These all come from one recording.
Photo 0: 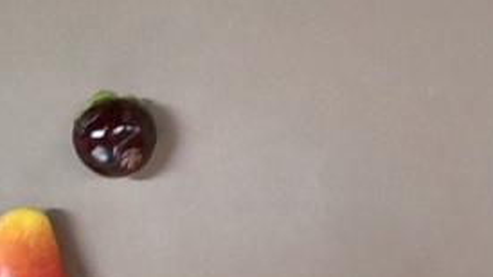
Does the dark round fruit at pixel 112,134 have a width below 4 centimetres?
no

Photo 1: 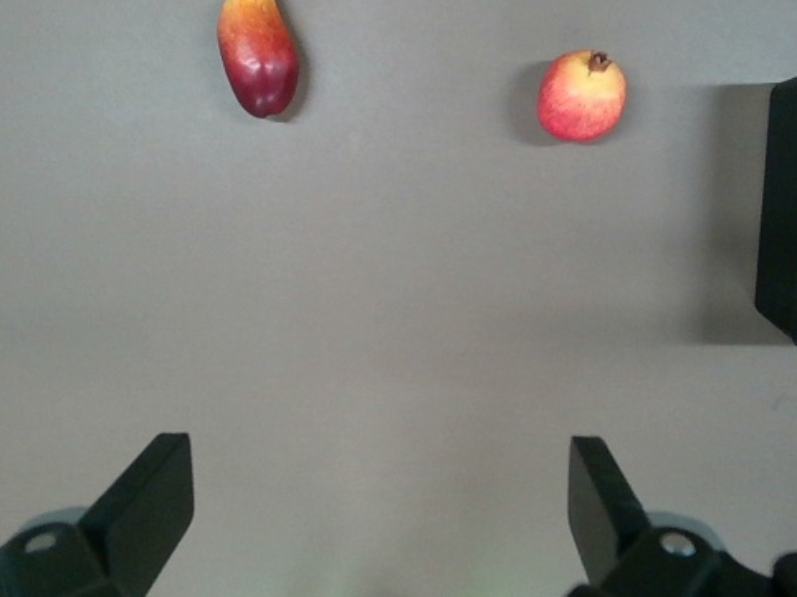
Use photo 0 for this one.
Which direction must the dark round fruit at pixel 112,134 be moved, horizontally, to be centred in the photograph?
right

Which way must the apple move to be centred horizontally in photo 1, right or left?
left

